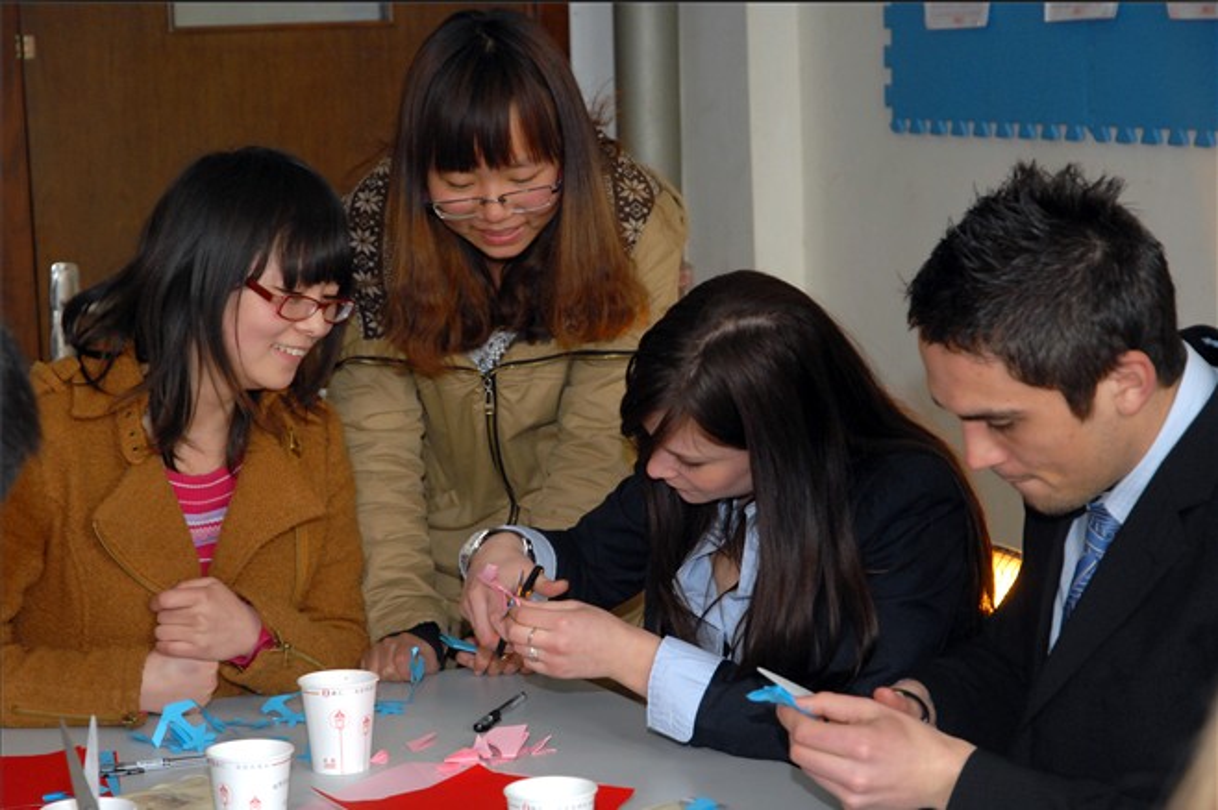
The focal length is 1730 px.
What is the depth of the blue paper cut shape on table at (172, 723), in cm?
222.3
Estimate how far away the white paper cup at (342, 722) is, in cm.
205.7
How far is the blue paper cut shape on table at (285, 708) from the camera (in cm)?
233.8
